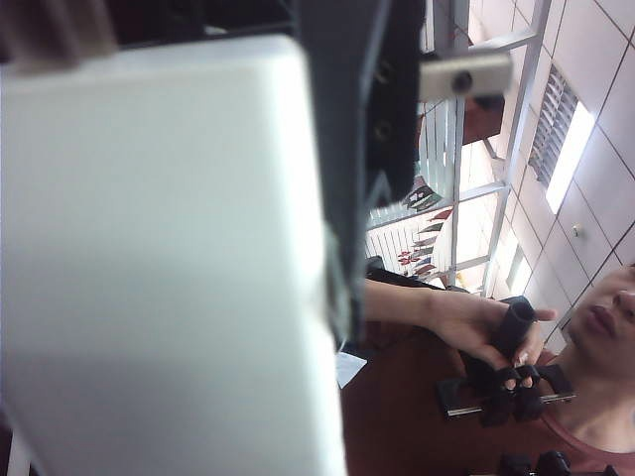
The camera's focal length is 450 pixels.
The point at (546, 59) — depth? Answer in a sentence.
From where the picture was taken, the point at (546, 59) is about 244.1 centimeters away.
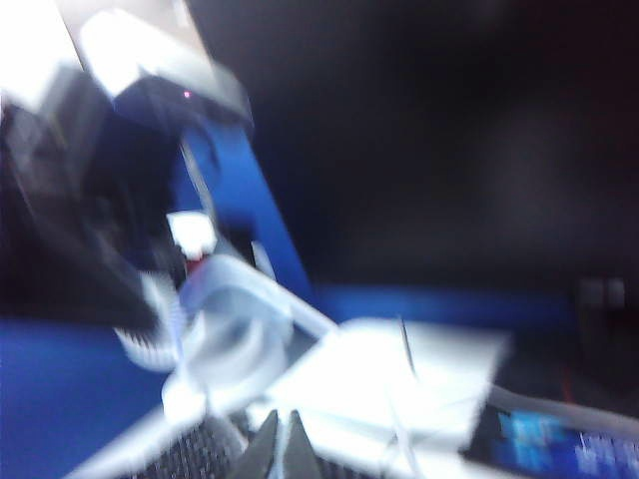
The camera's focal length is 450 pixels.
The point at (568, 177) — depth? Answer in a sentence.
From where the picture was taken, the point at (568, 177) is about 30.8 centimeters away.
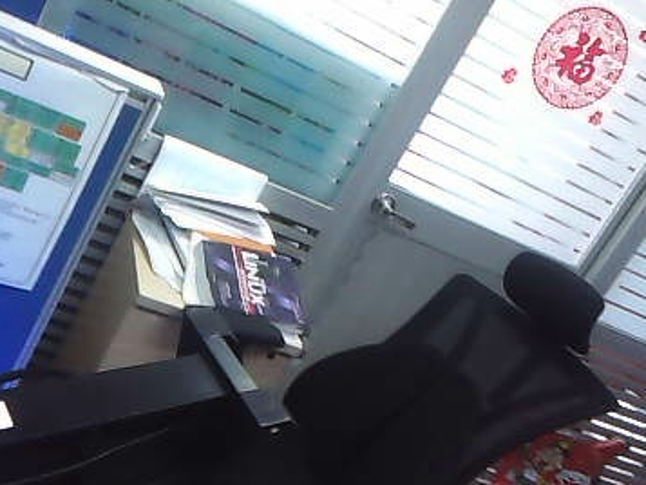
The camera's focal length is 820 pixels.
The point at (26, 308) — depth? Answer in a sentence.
From where the picture was taken, the point at (26, 308) is about 69.4 centimeters away.
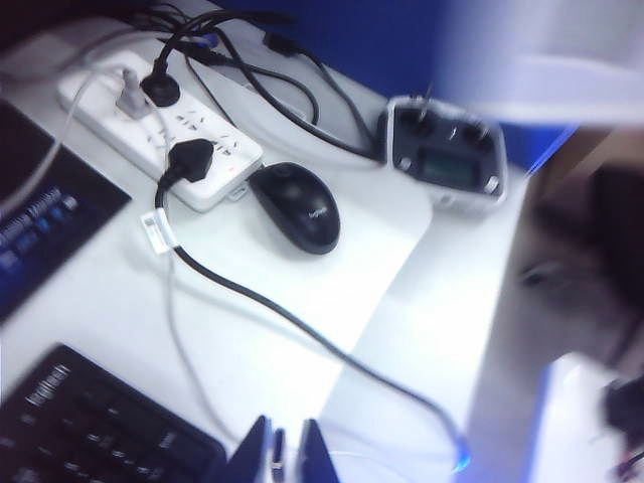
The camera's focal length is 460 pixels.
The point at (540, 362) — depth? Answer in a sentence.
From where the picture was taken, the point at (540, 362) is about 125.0 centimeters away.
